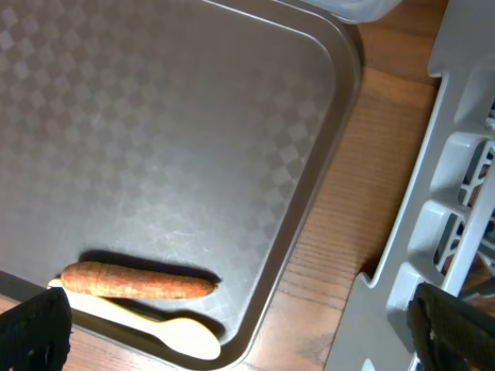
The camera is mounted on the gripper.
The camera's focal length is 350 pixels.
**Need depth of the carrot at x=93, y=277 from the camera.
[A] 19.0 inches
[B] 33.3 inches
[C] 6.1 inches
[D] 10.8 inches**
[D]

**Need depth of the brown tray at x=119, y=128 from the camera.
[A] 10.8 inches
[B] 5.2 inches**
[A]

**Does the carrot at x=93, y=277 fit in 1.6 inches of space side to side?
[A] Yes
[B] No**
[A]

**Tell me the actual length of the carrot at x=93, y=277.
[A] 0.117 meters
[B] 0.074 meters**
[A]

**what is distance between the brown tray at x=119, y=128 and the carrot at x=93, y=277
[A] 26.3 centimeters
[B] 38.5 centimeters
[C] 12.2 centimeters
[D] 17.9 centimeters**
[C]

